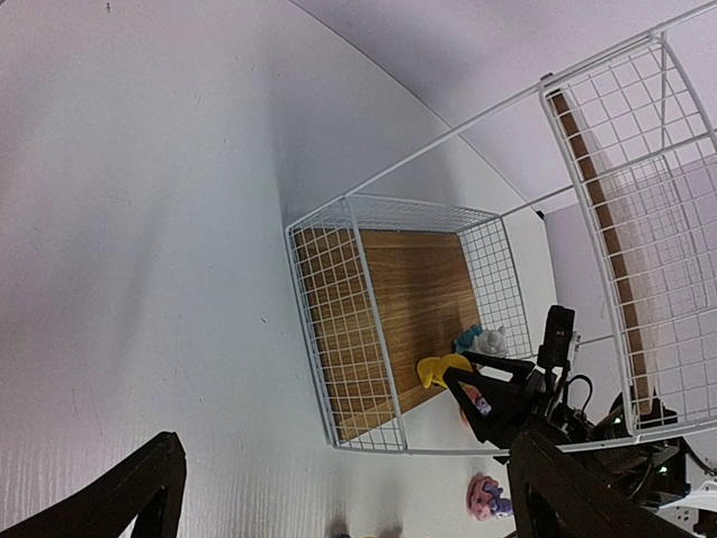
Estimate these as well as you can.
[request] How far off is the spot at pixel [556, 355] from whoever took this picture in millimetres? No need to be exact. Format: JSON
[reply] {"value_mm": 302}
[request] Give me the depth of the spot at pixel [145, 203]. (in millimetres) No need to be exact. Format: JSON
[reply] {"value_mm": 249}
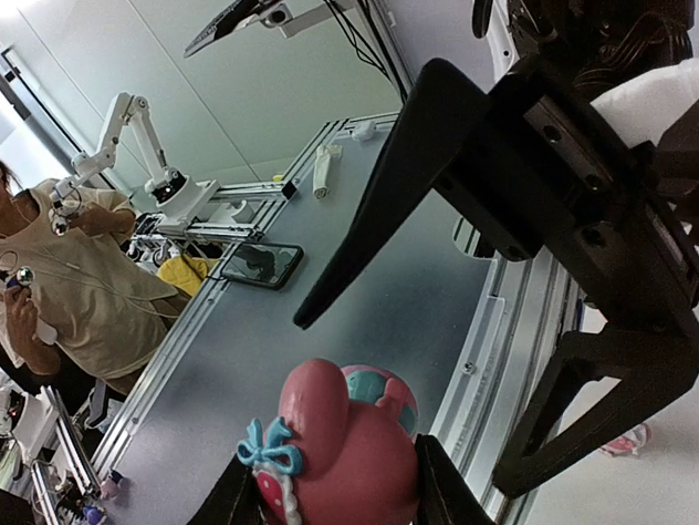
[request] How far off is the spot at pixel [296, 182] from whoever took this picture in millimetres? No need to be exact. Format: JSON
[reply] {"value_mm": 760}
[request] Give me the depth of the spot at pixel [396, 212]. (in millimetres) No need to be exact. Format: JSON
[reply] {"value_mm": 93}
